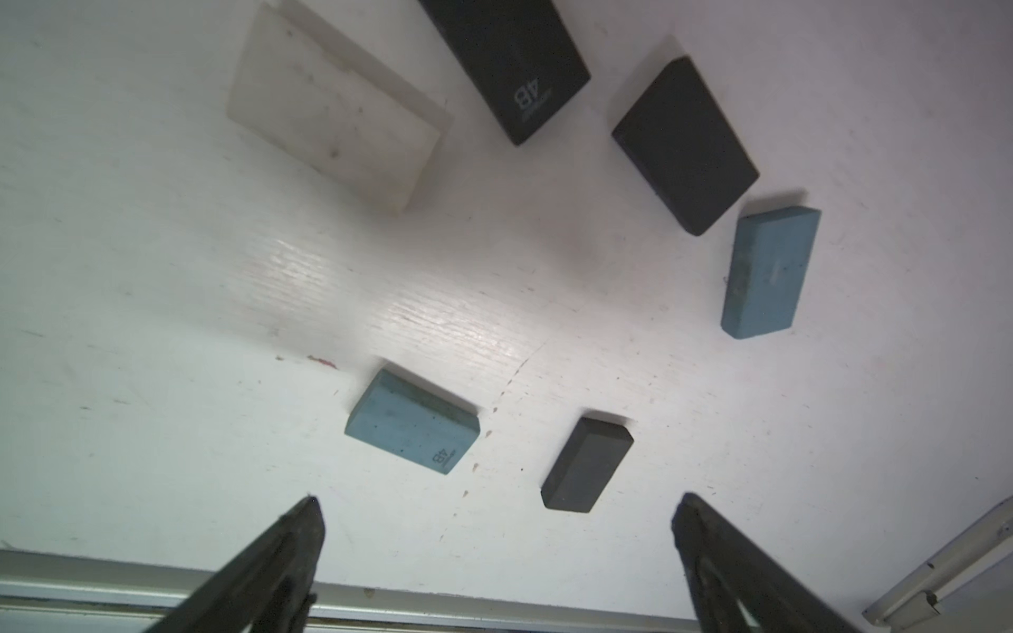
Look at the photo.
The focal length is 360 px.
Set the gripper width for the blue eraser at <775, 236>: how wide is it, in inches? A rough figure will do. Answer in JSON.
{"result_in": 1}
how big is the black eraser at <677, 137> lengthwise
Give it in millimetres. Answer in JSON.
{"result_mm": 45}
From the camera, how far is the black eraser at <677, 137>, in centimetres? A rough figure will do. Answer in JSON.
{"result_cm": 10}
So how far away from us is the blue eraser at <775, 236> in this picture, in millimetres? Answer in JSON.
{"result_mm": 123}
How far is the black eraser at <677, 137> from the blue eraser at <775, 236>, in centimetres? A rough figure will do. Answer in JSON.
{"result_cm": 5}
